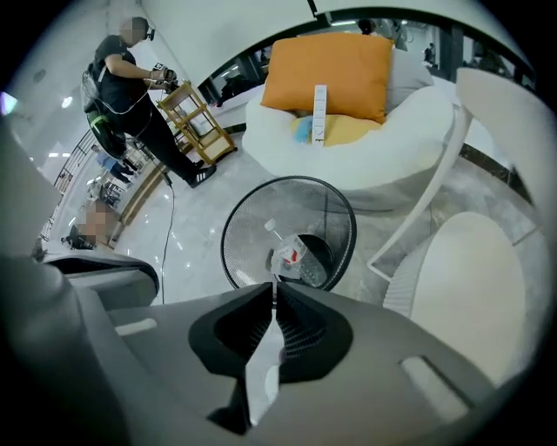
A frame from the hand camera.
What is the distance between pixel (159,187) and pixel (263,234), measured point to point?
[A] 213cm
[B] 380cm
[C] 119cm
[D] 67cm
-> [A]
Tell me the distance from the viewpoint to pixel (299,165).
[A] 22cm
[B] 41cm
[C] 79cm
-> [B]
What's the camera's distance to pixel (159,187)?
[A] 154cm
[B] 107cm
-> [A]
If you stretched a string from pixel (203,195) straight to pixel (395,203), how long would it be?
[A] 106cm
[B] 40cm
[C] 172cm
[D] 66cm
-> [A]
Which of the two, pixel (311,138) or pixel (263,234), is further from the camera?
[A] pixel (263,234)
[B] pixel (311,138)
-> [B]
